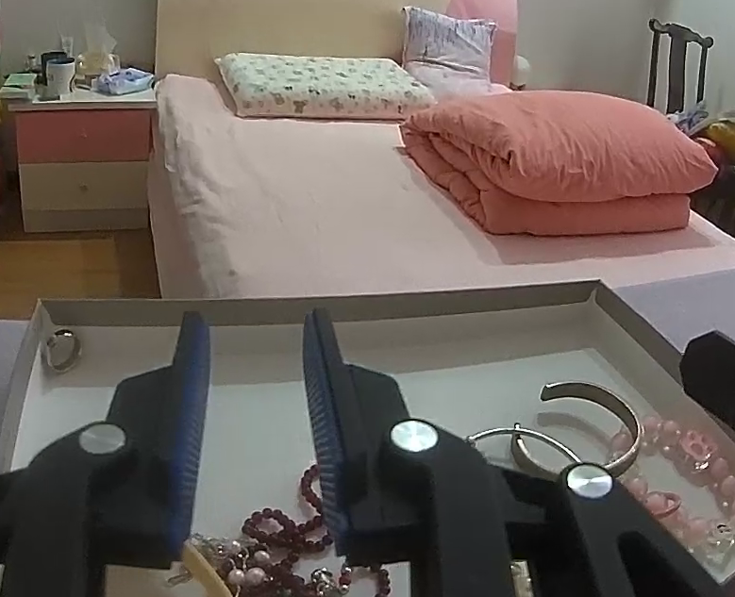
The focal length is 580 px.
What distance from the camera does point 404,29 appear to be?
2051 millimetres

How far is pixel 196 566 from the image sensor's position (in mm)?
164

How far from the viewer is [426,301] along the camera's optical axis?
316 mm

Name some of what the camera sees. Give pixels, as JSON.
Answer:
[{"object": "dark red bead bracelet", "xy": [307, 581]}, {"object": "shallow white tray", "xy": [314, 304]}, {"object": "small ring", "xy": [60, 351]}]

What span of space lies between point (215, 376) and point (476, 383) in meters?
0.135

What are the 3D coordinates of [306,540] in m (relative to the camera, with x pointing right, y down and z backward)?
(-0.019, 0.092, -0.204)

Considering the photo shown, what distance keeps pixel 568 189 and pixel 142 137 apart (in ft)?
4.045

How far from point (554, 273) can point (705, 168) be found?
23.25 inches

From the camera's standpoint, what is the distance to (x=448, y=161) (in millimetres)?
1379

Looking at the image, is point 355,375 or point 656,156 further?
point 656,156

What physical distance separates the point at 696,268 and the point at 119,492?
54.64 inches

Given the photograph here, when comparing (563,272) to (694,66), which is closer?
(563,272)

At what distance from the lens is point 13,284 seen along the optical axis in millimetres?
1428

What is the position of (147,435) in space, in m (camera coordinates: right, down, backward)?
(-0.033, 0.022, -0.083)

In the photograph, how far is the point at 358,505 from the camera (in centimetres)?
7.9

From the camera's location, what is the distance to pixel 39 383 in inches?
9.04

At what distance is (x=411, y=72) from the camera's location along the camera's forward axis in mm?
1980

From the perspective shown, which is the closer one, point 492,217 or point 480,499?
point 480,499
